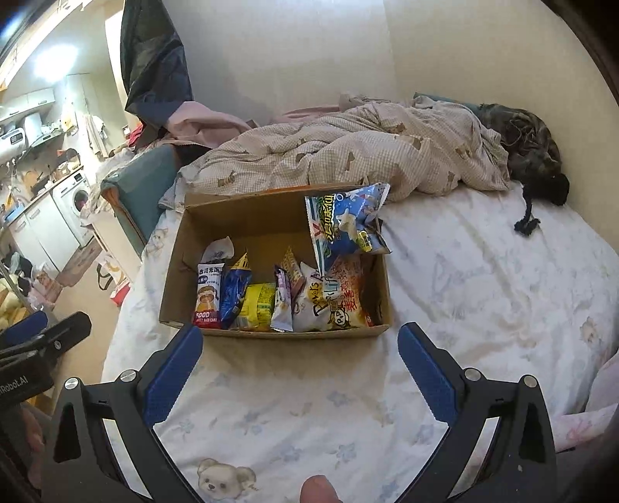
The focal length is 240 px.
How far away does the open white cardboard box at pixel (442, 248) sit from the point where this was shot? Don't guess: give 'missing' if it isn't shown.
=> missing
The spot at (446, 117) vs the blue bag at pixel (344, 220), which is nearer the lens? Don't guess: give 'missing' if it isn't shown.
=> The blue bag at pixel (344, 220).
